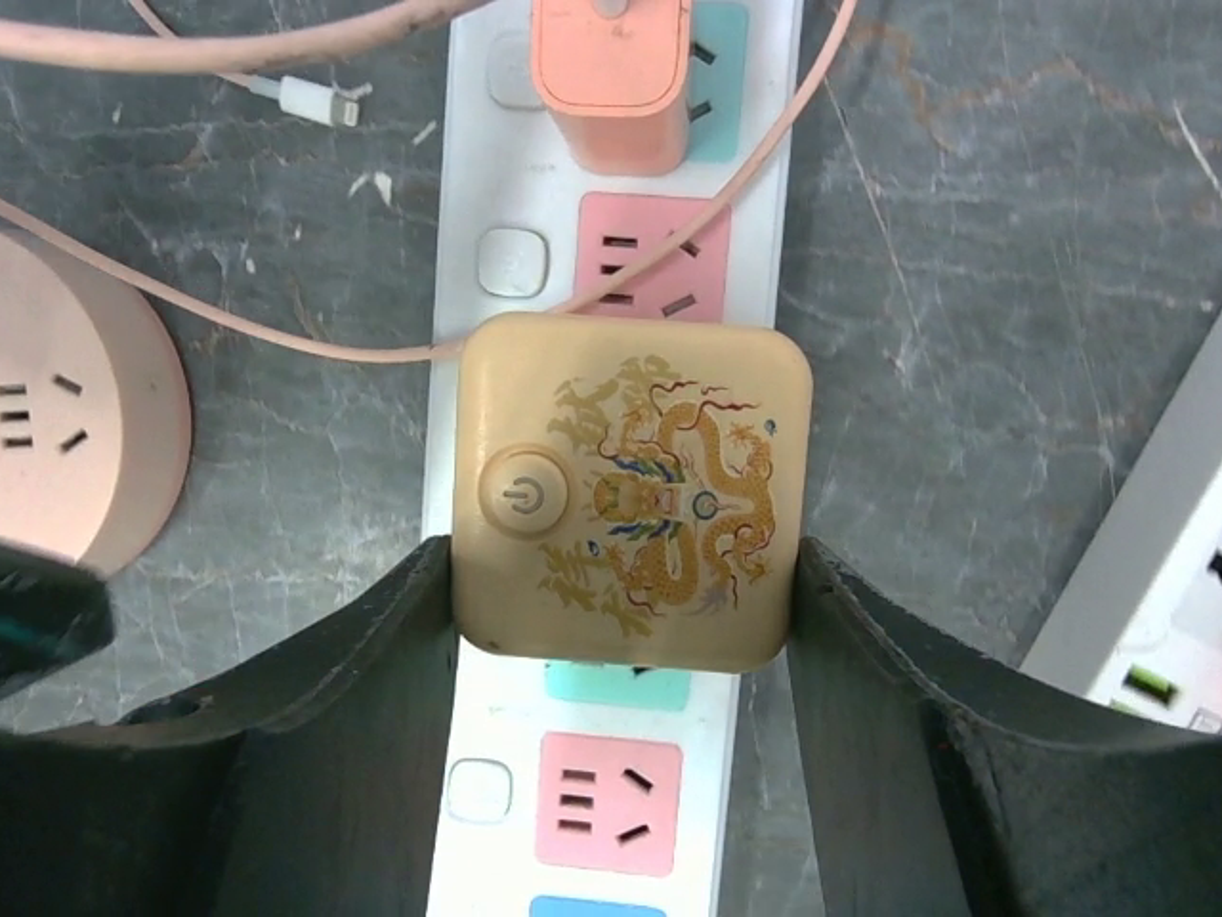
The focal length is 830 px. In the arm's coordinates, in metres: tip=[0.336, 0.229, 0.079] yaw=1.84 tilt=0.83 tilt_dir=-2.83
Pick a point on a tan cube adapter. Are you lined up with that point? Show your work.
Tan cube adapter: pixel (631, 453)
Going straight down, the gripper lands at: (626, 554)
Gap right in the picture: about 0.002 m
Gap up in the picture: about 0.019 m
Picture right, in the arm's axes = (cos(yaw), sin(yaw)) = (cos(1.84), sin(1.84)) = (-0.266, 0.964)
Picture up, in the arm's axes = (-sin(yaw), cos(yaw)) = (-0.964, -0.266)
Move = gap right * picture right + gap up * picture up = 0.002 * (-0.266, 0.964) + 0.019 * (-0.964, -0.266) = (-0.019, -0.003) m
New position = tip + move = (0.336, 0.229) + (-0.019, -0.003) = (0.317, 0.226) m
Distance to move = sqrt((-0.019)^2 + (-0.003)^2) = 0.019 m
Lined up (within 0.02 m)? 0.019 < 0.02, so yes
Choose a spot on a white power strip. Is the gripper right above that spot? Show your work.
White power strip: pixel (518, 186)
Going straight down, the gripper lands at: (626, 554)
Gap right in the picture: about -0.026 m
Gap up in the picture: about 0.077 m
Picture right, in the arm's axes = (cos(yaw), sin(yaw)) = (cos(1.84), sin(1.84)) = (-0.266, 0.964)
Picture up, in the arm's axes = (-sin(yaw), cos(yaw)) = (-0.964, -0.266)
Move = gap right * picture right + gap up * picture up = -0.026 * (-0.266, 0.964) + 0.077 * (-0.964, -0.266) = (-0.067, -0.046) m
New position = tip + move = (0.336, 0.229) + (-0.067, -0.046) = (0.269, 0.183) m
Distance to move = sqrt((-0.067)^2 + (-0.046)^2) = 0.081 m
Lined up (within 0.02 m)? 0.081 >= 0.02, so no
